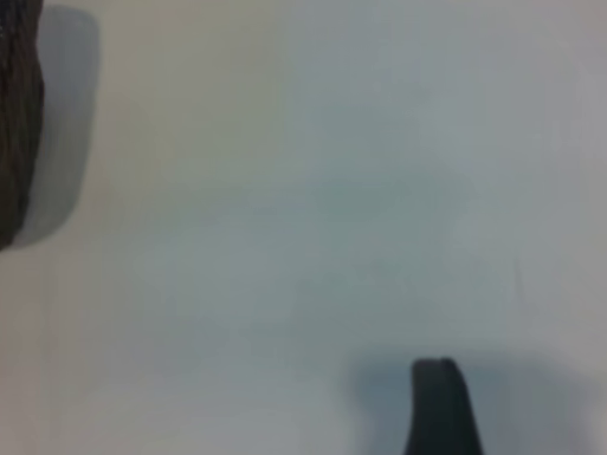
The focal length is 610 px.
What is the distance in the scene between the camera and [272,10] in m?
0.447

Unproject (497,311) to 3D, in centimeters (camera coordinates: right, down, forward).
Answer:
(10.9, 4.7, 34.5)

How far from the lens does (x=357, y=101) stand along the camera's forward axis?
1.344 feet

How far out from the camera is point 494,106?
408mm

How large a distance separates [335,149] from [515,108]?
127 mm

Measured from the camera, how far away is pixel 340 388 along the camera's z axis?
1.066ft

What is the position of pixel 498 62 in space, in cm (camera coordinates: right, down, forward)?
(13.8, -11.7, 42.5)

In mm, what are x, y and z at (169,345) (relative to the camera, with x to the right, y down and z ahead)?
(-73, 65, 338)

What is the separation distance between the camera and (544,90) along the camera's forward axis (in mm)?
414

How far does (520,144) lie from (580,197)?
0.050 metres

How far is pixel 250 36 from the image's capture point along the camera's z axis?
0.435 metres

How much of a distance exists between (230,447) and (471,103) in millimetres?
265

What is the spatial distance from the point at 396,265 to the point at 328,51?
169 mm

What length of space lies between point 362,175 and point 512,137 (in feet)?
0.341

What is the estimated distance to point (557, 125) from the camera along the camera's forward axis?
0.401m

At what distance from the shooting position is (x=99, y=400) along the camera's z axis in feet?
1.063

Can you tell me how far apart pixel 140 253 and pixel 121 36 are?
173 millimetres

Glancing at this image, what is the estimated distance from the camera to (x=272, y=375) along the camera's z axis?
0.329 meters
